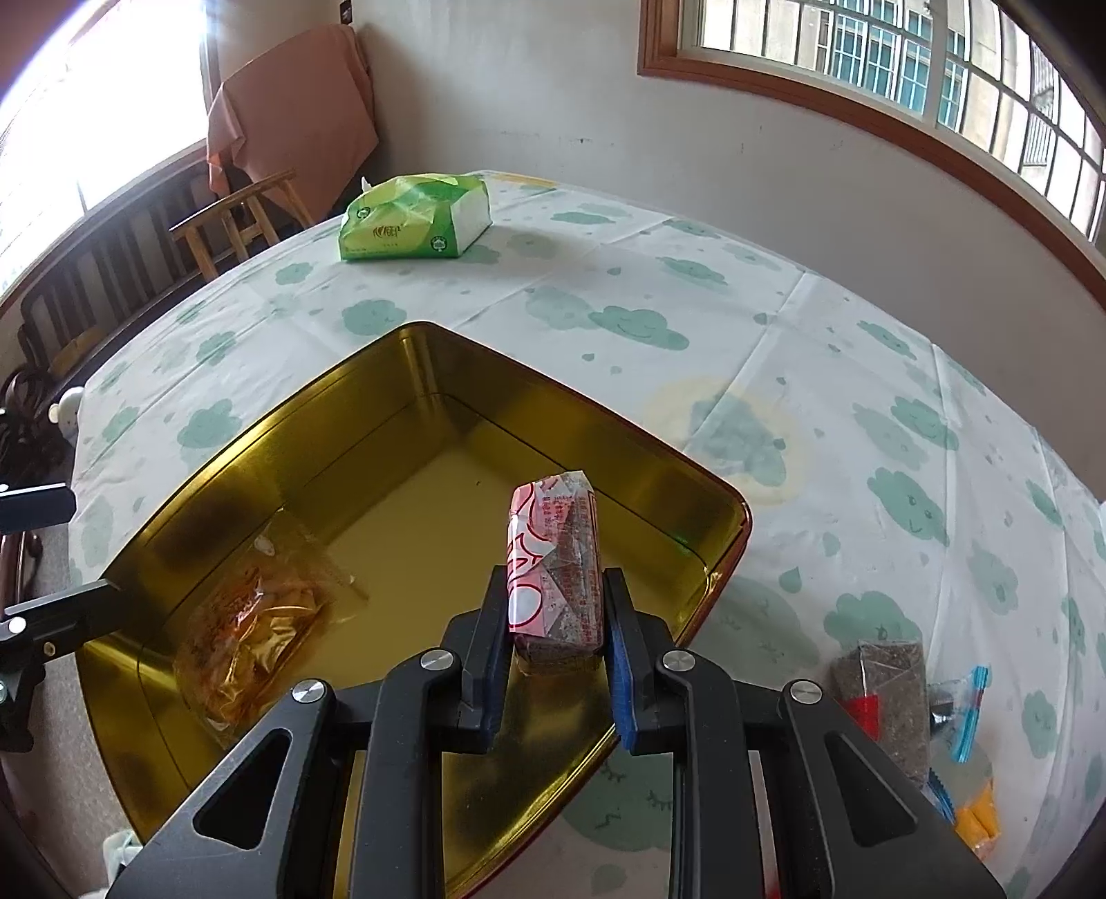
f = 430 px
1. If the camera faces along -z, as in OpenGL, which would have the larger z coordinate, the green tissue pack or the red packet at (554, 594)?
The red packet
2. A robot must reject the incorrect claim about distance to the camera. Which does it reject: the red packet at (554, 594) is nearer or the green tissue pack is nearer?
The green tissue pack is nearer
